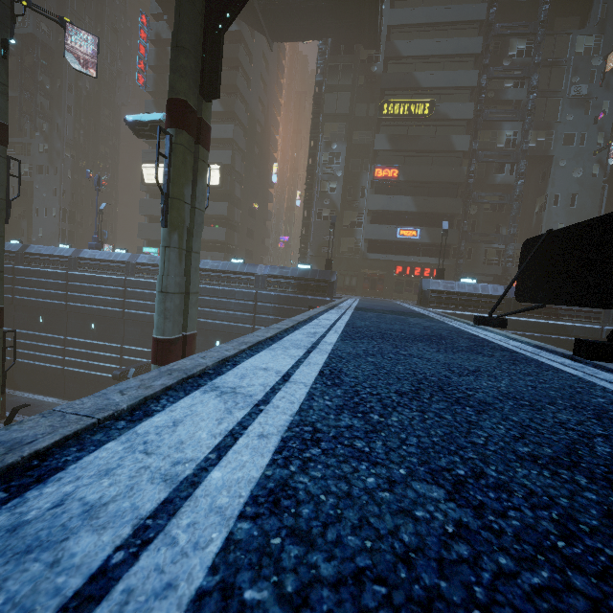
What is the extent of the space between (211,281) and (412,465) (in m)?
26.0

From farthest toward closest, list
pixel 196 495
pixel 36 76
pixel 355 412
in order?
pixel 36 76 → pixel 355 412 → pixel 196 495

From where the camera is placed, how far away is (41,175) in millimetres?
44531

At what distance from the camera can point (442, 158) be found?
3052 centimetres

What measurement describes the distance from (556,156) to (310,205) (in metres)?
25.4

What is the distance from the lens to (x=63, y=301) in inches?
1101

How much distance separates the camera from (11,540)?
806 millimetres

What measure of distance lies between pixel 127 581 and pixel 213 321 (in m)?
25.6

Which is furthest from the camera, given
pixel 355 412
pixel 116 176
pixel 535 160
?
pixel 116 176

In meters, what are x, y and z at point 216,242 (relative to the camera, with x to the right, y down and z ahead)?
(-11.29, -8.03, 38.66)

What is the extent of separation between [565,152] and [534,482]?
138ft

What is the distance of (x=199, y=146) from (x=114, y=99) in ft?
182

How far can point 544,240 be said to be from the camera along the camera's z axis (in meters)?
8.91

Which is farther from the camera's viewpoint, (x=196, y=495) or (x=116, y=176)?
(x=116, y=176)

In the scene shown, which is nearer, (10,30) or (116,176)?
(10,30)

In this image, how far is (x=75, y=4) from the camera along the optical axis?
43.6 meters

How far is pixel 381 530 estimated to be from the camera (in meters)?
0.95

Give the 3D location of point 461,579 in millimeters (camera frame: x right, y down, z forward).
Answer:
(409, 722, 810)

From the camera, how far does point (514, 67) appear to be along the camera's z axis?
29625mm

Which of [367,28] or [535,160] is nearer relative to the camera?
[367,28]

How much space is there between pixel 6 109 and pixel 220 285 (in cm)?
1512

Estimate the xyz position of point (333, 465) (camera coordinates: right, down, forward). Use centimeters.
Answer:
(11, 66, 128)

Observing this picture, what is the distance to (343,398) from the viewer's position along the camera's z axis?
204cm
